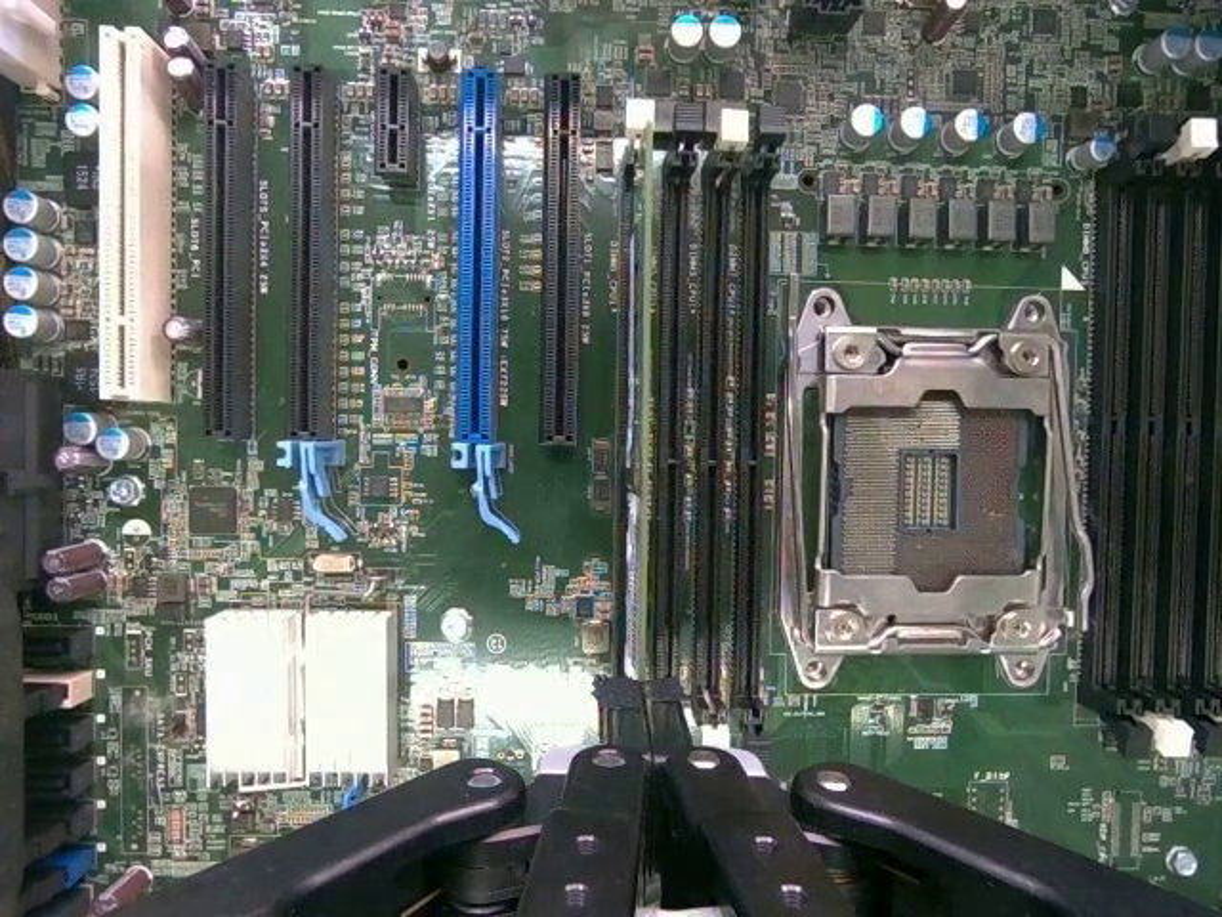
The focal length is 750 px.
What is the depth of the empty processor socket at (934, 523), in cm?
19.2
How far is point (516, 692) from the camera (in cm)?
19.3
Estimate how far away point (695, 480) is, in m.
0.192
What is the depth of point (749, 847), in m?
0.082
